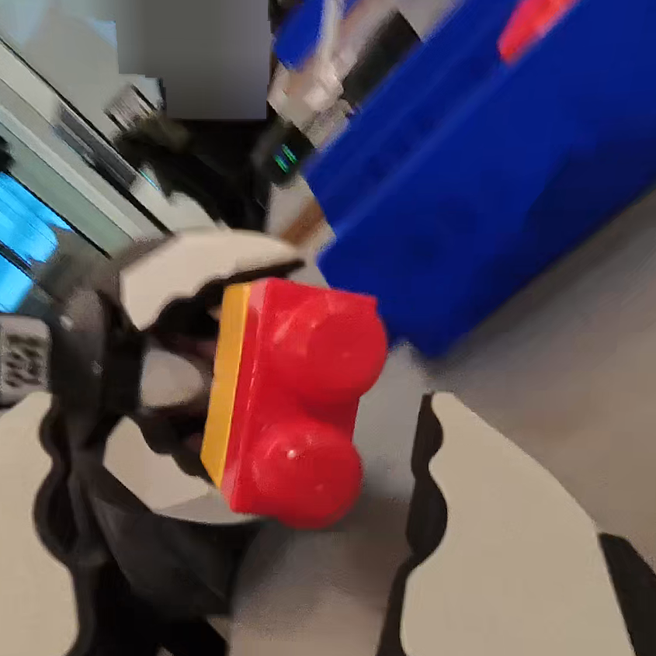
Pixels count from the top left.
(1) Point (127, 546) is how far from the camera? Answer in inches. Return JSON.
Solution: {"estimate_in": 15.1}
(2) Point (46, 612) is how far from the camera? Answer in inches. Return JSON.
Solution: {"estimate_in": 2.6}
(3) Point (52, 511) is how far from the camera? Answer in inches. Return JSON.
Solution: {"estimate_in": 3.4}
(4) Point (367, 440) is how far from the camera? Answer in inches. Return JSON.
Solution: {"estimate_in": 15.1}
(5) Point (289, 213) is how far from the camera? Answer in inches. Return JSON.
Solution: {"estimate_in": 34.0}
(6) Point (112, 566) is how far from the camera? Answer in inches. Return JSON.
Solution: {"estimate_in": 15.9}
